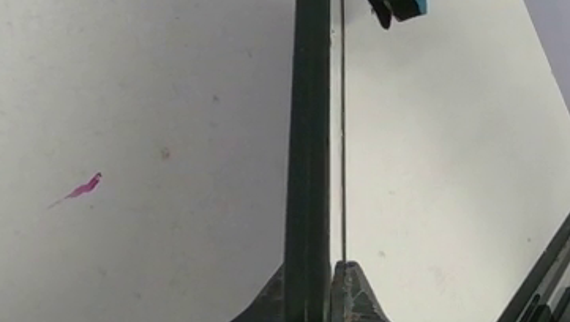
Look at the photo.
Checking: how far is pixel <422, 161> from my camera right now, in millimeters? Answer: 439
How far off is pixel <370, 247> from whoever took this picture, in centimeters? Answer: 37.4
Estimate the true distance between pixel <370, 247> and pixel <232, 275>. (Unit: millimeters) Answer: 101
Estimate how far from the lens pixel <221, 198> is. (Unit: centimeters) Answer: 30.9
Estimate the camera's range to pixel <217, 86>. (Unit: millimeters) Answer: 328
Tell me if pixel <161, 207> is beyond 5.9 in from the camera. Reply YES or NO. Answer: YES
